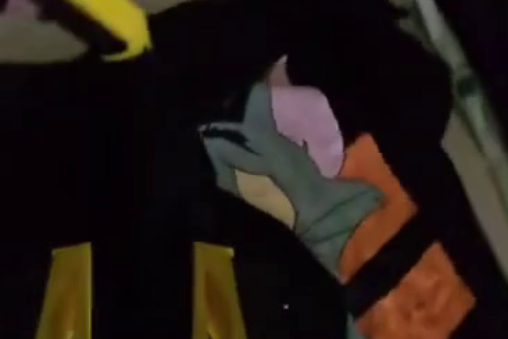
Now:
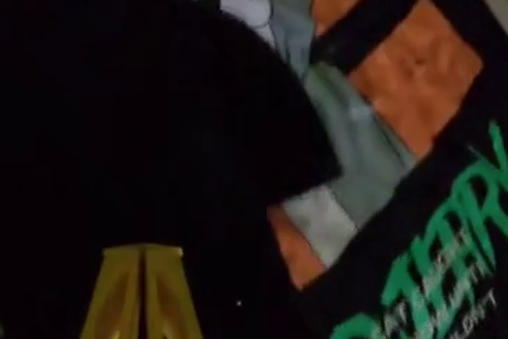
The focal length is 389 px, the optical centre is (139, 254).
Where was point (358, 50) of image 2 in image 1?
[370, 297]
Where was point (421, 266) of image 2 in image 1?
out of view
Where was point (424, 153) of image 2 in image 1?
out of view
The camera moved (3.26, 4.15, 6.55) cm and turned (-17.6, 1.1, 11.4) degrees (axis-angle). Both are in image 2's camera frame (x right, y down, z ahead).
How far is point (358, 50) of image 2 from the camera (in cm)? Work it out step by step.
Same point in image 1: (370, 297)
Lens distortion: too large to triangulate
Estimated depth: about 20.3 cm
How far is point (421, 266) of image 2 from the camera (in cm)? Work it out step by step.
Same point in image 1: out of view, so can't triangulate
Estimated depth: about 20.5 cm
